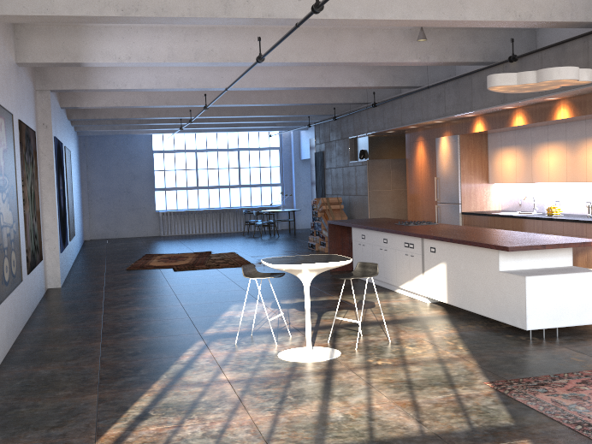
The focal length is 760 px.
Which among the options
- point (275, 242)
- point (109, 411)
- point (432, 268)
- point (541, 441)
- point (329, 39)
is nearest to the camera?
point (541, 441)

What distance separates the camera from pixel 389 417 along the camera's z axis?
5.42 metres

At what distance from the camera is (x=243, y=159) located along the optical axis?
27.3m

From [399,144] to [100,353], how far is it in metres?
10.6

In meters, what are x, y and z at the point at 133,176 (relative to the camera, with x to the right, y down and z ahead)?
(-5.67, -1.58, 26.30)

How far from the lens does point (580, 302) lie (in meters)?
7.86

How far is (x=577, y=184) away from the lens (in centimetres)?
1159

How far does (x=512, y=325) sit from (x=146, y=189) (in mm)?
20041

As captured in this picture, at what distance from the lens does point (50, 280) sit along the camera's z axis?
43.8 ft

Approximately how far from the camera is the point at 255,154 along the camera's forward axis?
27.4 meters

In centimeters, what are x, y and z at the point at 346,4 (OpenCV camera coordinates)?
(54, -238, 831)

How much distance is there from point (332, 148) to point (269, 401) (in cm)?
1422

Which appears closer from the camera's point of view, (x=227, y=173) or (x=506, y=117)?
(x=506, y=117)

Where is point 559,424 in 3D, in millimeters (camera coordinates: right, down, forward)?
(1784, 1371, 5126)

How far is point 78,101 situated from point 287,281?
640cm

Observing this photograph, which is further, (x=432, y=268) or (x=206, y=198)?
(x=206, y=198)

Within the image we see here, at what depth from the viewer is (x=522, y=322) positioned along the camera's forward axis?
779 cm

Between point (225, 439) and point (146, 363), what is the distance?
98.2 inches

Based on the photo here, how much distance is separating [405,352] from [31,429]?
3.58 metres

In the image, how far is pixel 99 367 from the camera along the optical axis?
287 inches

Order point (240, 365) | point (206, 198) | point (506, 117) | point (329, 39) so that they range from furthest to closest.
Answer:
point (206, 198), point (506, 117), point (329, 39), point (240, 365)

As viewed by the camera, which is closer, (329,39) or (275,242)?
(329,39)

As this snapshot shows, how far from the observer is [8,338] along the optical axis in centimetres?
825
